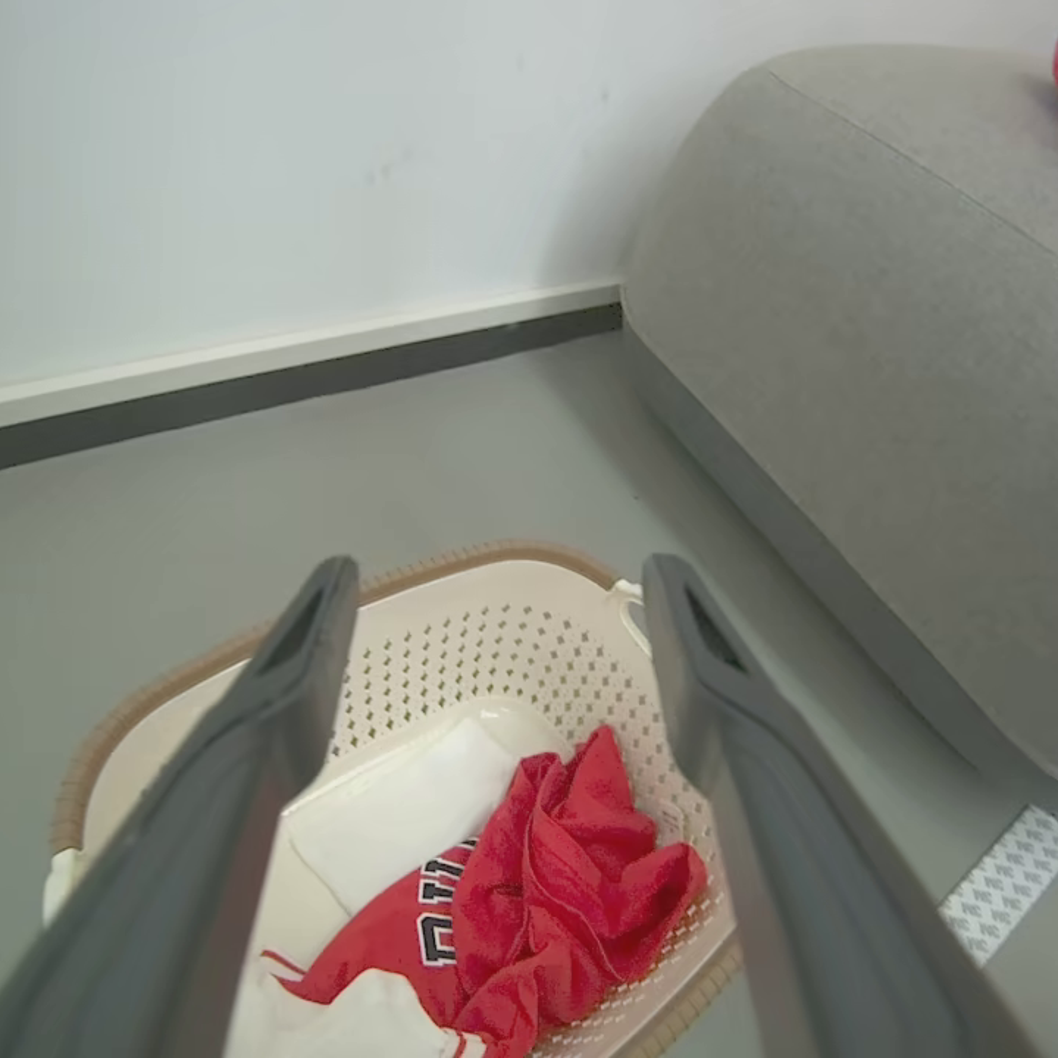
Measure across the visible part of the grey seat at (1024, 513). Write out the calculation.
Real size ≈ 48.6 cm
Edge pixels: (1024, 56), (1024, 792)
Apparent size = 792 - 56 = 736 px
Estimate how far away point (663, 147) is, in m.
0.628
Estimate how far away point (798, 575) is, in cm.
59.2
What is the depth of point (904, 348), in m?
0.419
